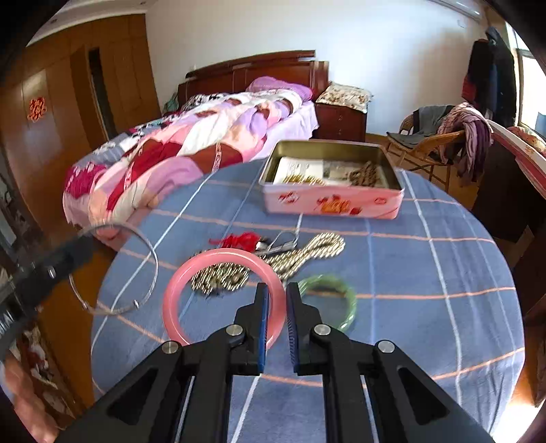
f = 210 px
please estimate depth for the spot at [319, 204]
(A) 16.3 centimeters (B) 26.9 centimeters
(B)
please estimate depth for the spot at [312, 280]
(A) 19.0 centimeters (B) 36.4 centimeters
(A)
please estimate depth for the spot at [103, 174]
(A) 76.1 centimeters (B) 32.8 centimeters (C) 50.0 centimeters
(A)
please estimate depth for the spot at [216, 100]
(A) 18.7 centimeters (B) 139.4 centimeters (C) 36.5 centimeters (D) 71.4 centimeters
(B)
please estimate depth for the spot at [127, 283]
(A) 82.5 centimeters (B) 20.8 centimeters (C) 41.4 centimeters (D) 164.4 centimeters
(B)
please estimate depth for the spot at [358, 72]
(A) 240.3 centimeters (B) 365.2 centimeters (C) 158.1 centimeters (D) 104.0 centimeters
(C)
